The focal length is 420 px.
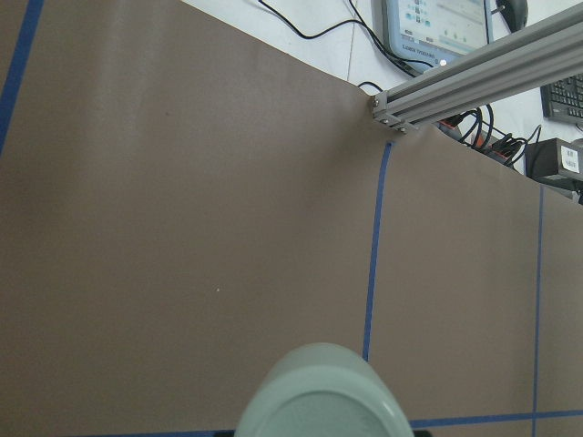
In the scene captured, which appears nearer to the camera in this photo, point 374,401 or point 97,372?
point 374,401

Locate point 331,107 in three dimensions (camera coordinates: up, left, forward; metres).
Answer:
(0.132, -0.047, 0.497)

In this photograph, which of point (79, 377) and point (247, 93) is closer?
point (79, 377)

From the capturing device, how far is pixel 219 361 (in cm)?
39.8

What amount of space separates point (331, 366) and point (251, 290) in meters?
0.284

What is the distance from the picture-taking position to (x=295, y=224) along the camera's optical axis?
0.458 metres

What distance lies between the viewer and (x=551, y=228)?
2.501ft

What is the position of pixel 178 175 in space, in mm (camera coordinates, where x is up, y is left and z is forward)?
(42, 104, 391)

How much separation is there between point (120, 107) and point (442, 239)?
1.448ft

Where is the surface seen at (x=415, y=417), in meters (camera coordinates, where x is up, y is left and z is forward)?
(-0.250, -0.158, 0.536)

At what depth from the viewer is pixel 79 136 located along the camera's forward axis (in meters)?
0.347

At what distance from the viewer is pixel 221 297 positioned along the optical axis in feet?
1.329

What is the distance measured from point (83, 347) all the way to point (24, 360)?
0.041 m

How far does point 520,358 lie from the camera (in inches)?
26.68

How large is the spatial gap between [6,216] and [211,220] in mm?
164

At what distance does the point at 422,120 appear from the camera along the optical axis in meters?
0.526

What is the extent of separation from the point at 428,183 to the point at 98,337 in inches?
17.57

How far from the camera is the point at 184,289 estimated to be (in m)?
0.386

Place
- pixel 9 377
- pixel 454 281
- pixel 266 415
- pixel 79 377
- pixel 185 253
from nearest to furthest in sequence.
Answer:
pixel 266 415
pixel 9 377
pixel 79 377
pixel 185 253
pixel 454 281

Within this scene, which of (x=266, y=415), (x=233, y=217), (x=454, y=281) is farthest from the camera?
(x=454, y=281)

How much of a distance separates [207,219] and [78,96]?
150 mm

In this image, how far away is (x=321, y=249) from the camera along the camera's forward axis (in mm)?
475

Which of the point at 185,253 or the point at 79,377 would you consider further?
the point at 185,253
